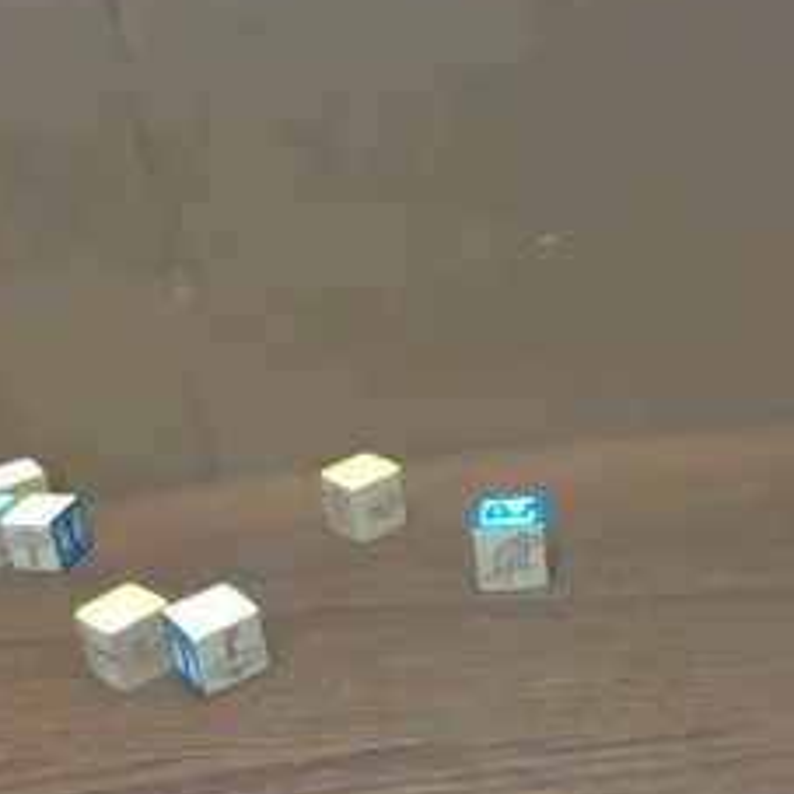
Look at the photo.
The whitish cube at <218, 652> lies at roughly 18 in from the camera.
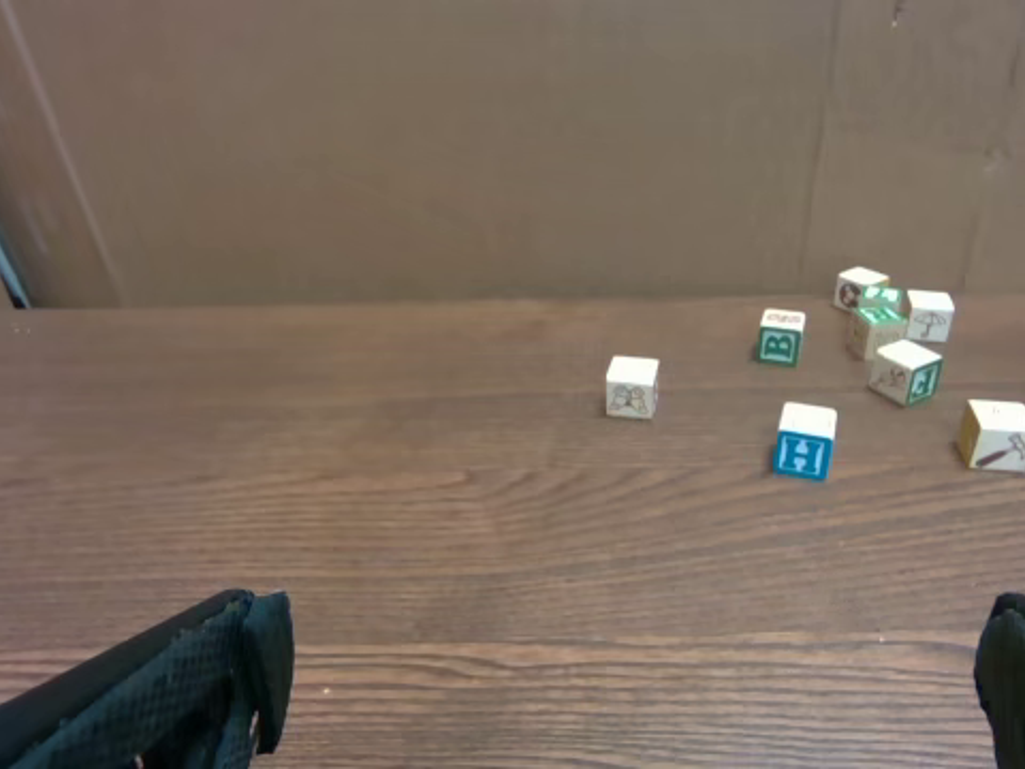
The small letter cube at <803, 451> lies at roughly 15 in from the camera.
